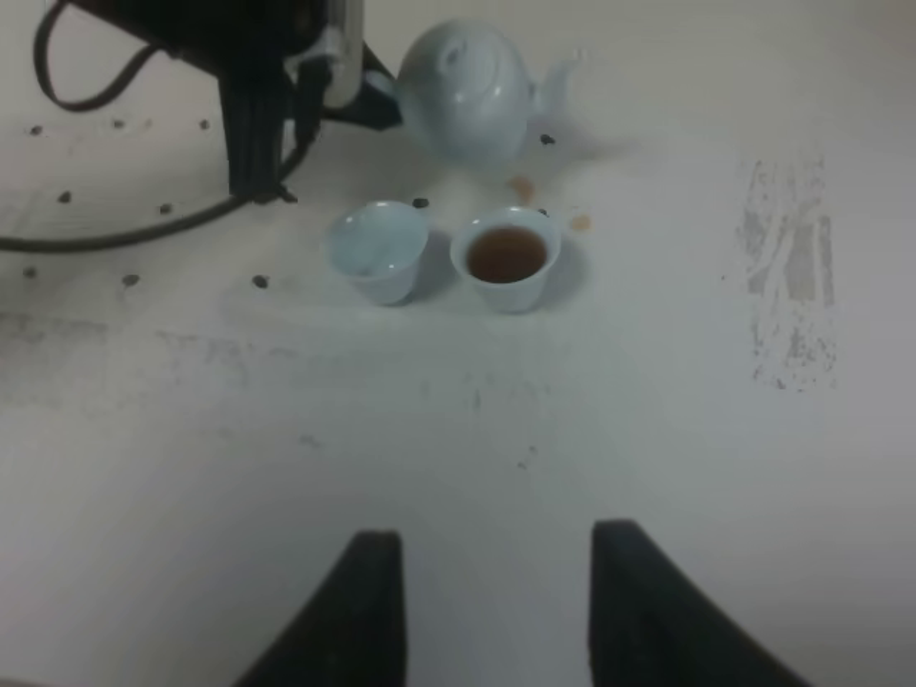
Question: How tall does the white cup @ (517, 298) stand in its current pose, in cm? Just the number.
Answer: 4

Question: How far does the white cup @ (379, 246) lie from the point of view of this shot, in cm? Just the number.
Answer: 49

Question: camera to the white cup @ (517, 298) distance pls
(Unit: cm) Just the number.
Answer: 45

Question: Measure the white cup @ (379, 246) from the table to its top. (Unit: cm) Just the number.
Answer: 4

